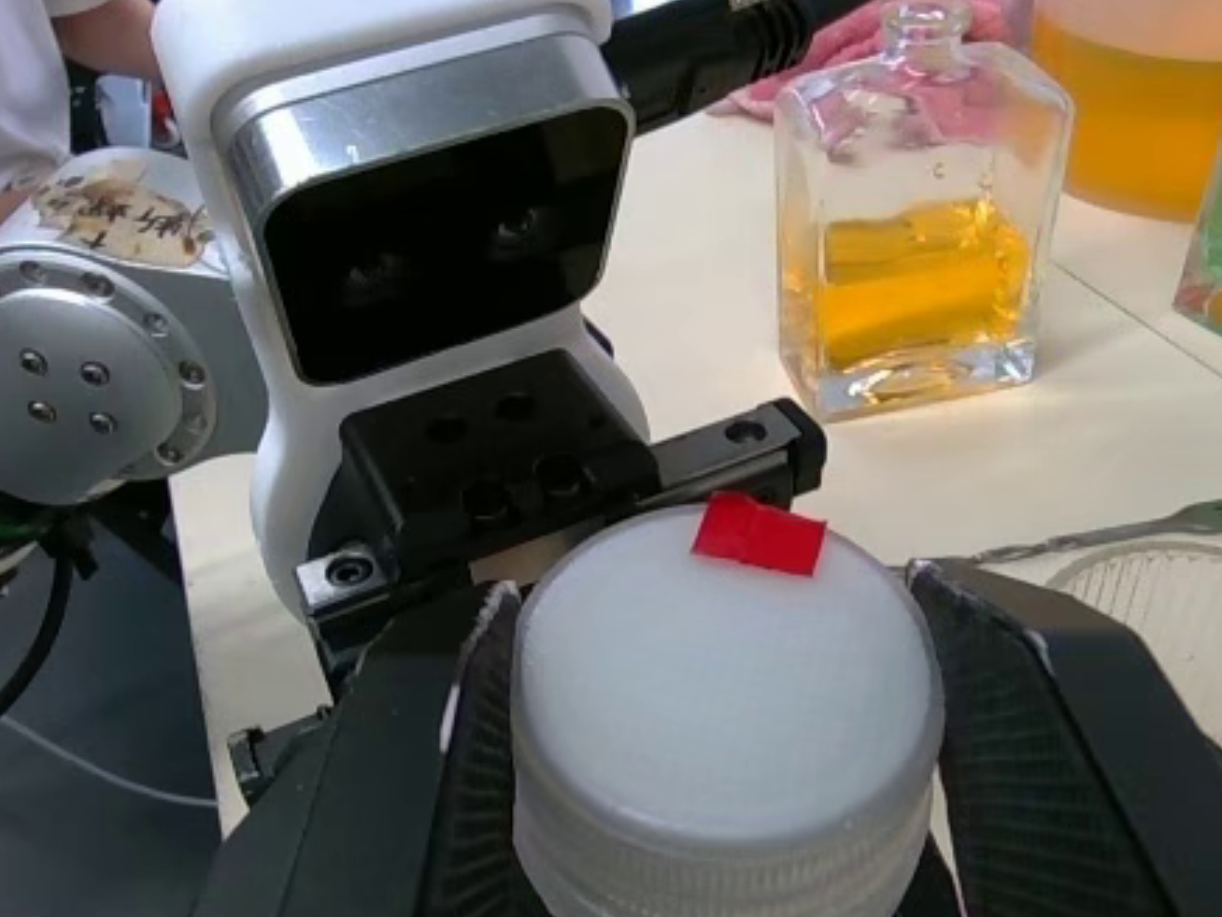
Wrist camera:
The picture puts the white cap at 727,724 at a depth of 8.9cm.
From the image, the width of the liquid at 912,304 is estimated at 9.0cm.
